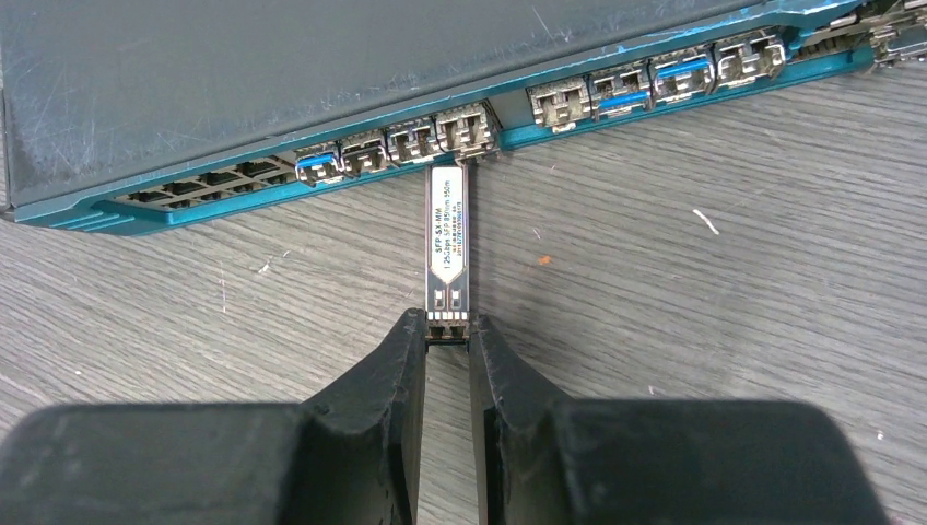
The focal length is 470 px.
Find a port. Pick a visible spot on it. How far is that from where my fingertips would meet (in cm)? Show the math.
Where the fingertips would meet: at (448, 325), depth ≈ 14.9 cm
Port: at (619, 86), depth ≈ 11.3 cm
Forward = object depth − fingertip depth = 11.3 − 14.9 = -3.6 cm
Right of the fingertips ≈ 4.2 cm
Down from the fingertips ≈ -6.2 cm
Total distance = √(forward² + right² + down²) = √((-3.6)² + 4.2² + (-6.2)²) = 8.3 cm
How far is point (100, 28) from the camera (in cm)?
14.2
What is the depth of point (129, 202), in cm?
15.7
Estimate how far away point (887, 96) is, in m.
0.13
